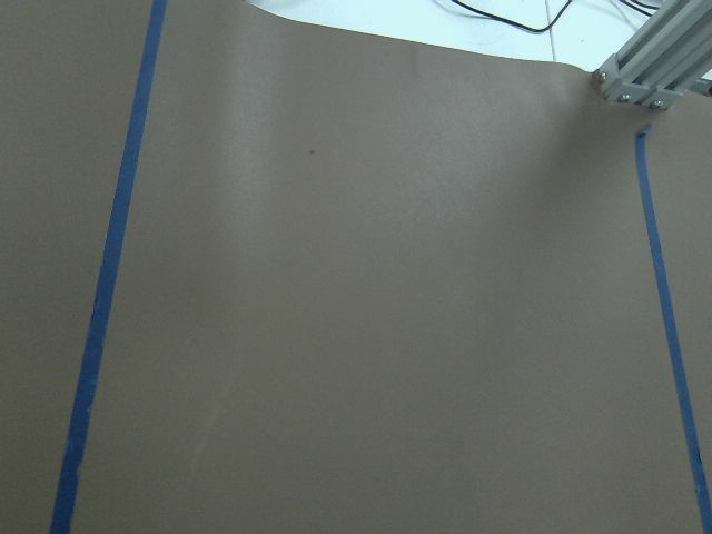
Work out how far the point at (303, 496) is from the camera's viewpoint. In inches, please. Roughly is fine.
The camera is 12 in from the point at (303, 496).
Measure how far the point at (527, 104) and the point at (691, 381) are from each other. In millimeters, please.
approx 246 mm
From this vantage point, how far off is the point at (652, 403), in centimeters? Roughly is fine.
Somewhere near 36 cm.
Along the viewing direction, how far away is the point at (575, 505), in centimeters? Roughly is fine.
Roughly 32 cm from the viewpoint.
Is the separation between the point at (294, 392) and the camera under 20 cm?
No.
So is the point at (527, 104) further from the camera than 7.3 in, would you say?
Yes.
